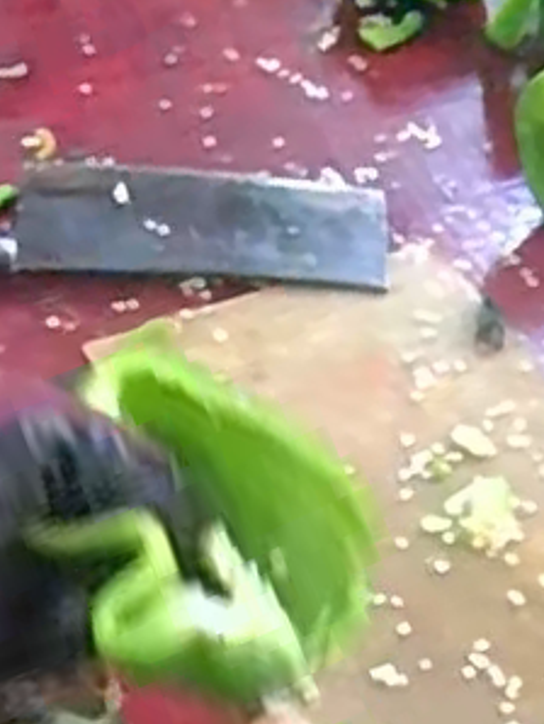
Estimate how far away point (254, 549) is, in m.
0.360
